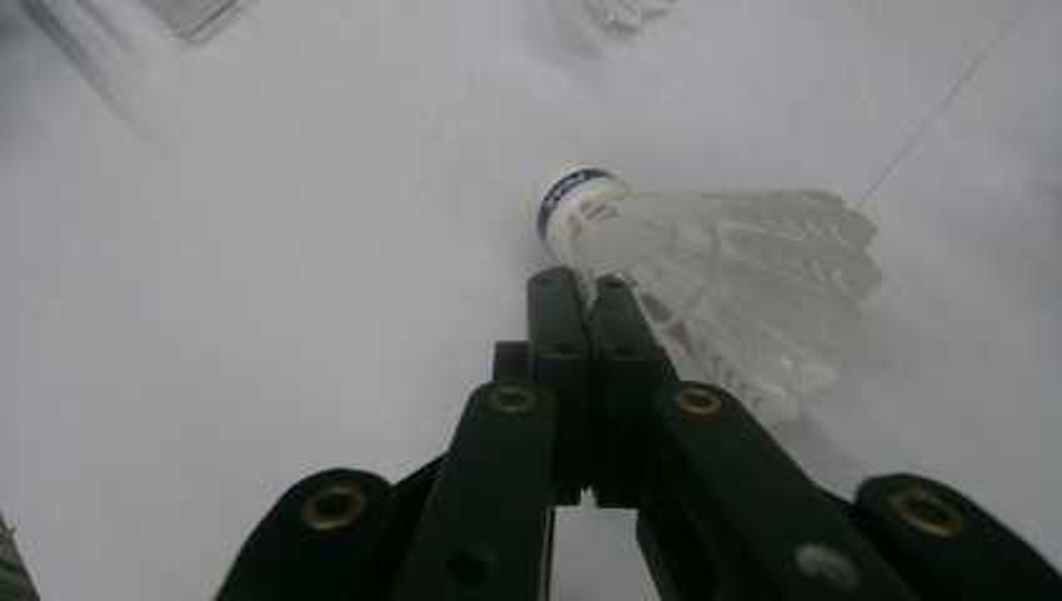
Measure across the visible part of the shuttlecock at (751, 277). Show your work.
Real size ≈ 7.9 cm
Edges: (584, 165), (853, 345)
Size in pixels = √((853 - 584)² + (345 - 165)²) = 324 px
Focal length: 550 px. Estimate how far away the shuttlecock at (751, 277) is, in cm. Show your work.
Depth = focal length × real size / size in pixels = 550 × 7.9 / 324 = 13.4 cm
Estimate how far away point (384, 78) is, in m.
0.199
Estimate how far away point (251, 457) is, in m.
0.153
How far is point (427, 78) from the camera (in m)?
0.195
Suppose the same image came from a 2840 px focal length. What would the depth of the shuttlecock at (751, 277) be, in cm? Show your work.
Depth = focal length × real size / size in pixels = 2840 × 7.9 / 324 = 69.2 cm
